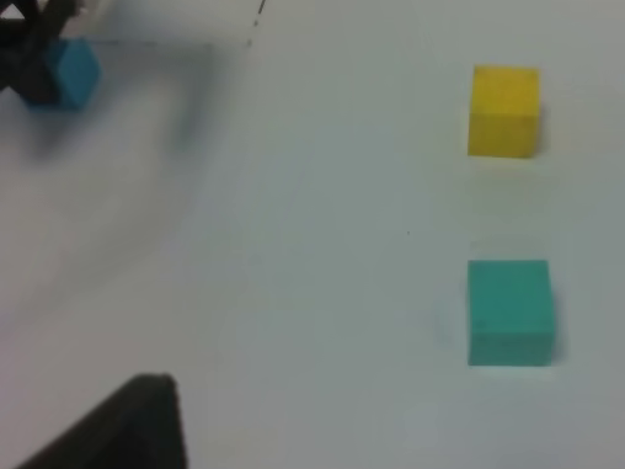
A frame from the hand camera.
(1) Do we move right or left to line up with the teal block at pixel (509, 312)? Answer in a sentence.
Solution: Relative to the gripper, the teal block at pixel (509, 312) is on the right.
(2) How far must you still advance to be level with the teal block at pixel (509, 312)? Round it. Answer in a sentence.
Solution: The forward offset of the teal block at pixel (509, 312) from the gripper's fingertips along the gripper's axis is 0.22 m.
